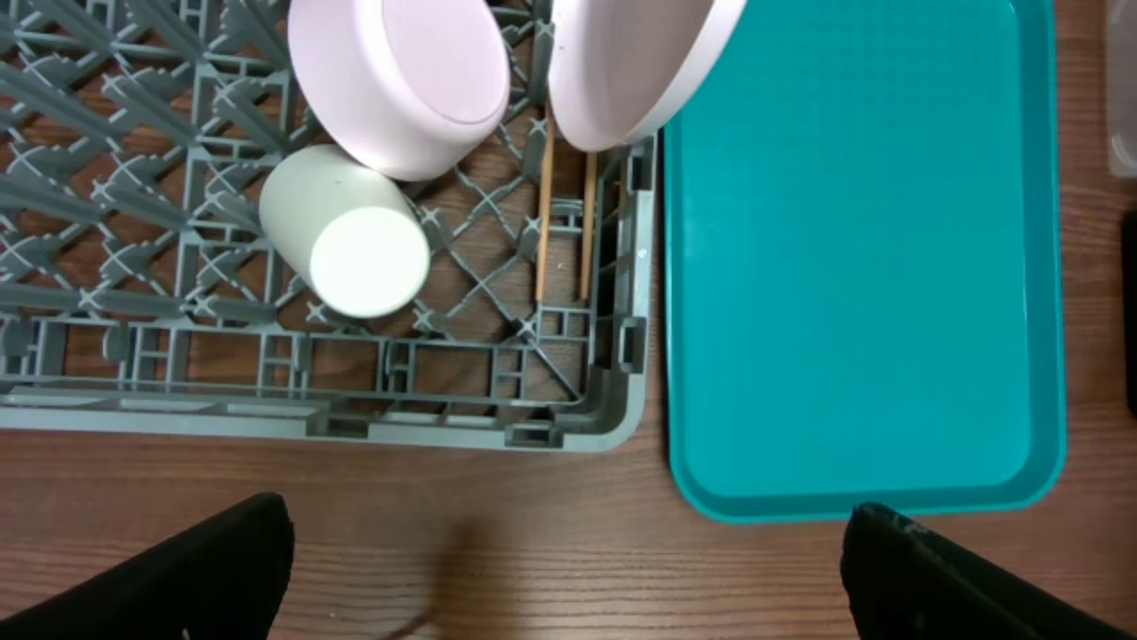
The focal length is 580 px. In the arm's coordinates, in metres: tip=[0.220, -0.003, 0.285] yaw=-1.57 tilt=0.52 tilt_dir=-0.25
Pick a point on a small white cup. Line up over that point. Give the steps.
Small white cup: at (338, 219)
Going straight down, the gripper lands at: (507, 394)
Error right in the picture ≈ -0.080 m
Error up in the picture ≈ 0.086 m
Picture right, in the arm's axes = (cos(yaw), sin(yaw)) = (cos(-1.57), sin(-1.57)) = (0.001, -1.000)
Picture up, in the arm's axes = (-sin(yaw), cos(yaw)) = (1.000, 0.001)
Move = error right × picture right + error up × picture up = -0.080 × (0.001, -1.000) + 0.086 × (1.000, 0.001) = (0.086, 0.080) m
Goal = tip + move = (0.220, -0.003) + (0.086, 0.080) = (0.306, 0.077) m
Length of the move = √(0.086² + 0.080²) = 0.117 m
Lined up to begin with (within 0.02 m)? 0.117 ≥ 0.02, so no
